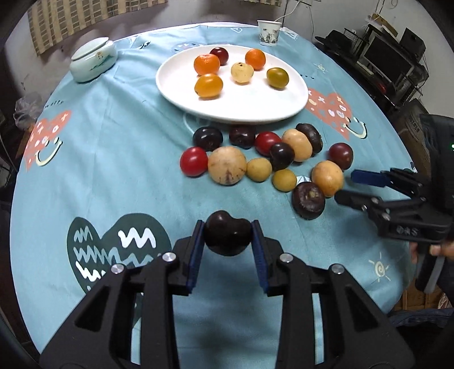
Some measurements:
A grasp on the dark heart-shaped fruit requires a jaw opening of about 3.2cm.
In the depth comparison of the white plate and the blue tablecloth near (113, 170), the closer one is the blue tablecloth.
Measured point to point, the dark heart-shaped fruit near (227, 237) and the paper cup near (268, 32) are 53.3cm apart.
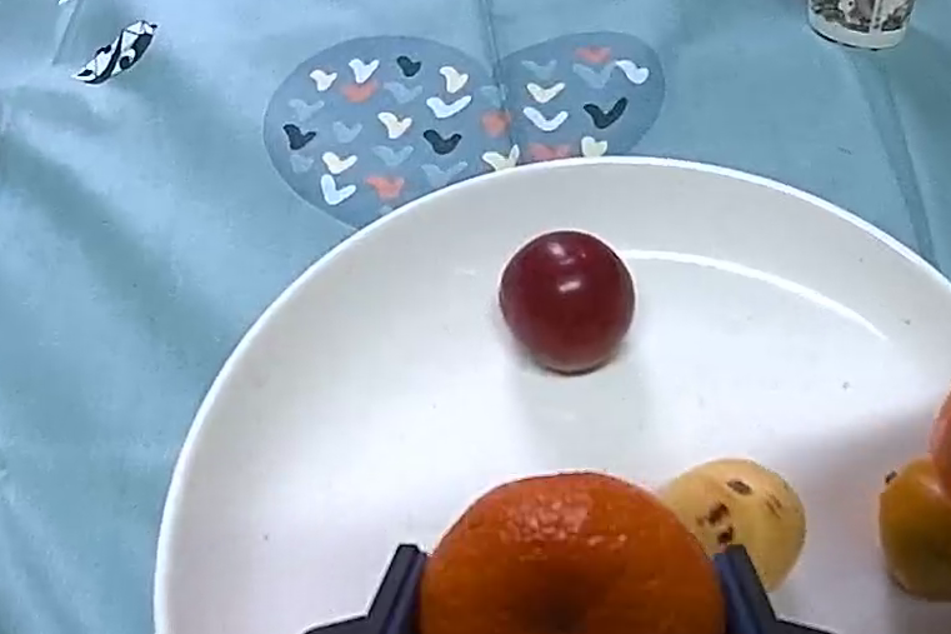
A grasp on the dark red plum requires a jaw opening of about 3.8cm.
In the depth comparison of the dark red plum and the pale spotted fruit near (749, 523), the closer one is the pale spotted fruit.
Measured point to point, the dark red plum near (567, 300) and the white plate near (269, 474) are 9.5cm apart.
